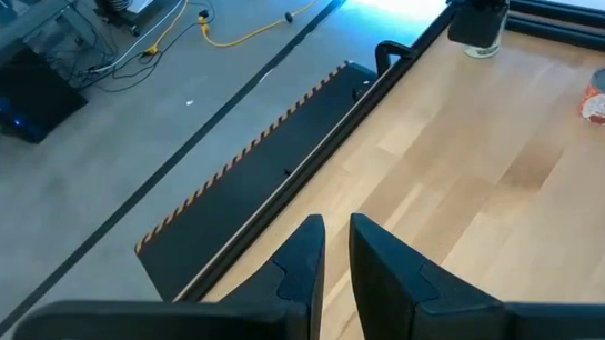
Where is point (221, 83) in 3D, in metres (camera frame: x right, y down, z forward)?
(-0.512, -0.544, 2.258)

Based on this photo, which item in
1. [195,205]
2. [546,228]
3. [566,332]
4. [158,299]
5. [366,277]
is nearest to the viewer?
[566,332]

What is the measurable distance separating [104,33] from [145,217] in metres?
2.117

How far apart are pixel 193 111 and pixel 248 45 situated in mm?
617

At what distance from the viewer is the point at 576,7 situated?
0.622 metres

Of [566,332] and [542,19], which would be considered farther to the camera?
[542,19]

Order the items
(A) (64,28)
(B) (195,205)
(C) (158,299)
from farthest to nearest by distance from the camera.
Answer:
(A) (64,28) > (B) (195,205) > (C) (158,299)

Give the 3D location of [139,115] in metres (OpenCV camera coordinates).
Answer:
(-1.060, -0.357, 2.312)

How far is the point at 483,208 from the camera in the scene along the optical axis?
502 mm

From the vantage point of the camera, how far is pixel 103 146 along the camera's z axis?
7.335 feet

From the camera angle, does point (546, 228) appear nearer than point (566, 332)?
No

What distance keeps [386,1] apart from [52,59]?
103.69 inches

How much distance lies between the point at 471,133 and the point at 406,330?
0.574 m

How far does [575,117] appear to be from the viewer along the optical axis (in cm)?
53.7

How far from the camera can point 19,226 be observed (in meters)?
2.036

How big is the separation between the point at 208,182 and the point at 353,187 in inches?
53.19

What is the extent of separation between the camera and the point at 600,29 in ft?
1.974

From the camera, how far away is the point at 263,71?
2207 millimetres

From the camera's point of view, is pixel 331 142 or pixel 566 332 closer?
pixel 566 332

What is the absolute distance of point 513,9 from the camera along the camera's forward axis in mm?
680

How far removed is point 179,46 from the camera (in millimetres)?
2642

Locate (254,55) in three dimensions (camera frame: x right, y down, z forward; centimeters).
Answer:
(-31.1, -74.8, 232.7)

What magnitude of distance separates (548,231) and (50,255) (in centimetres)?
217.1
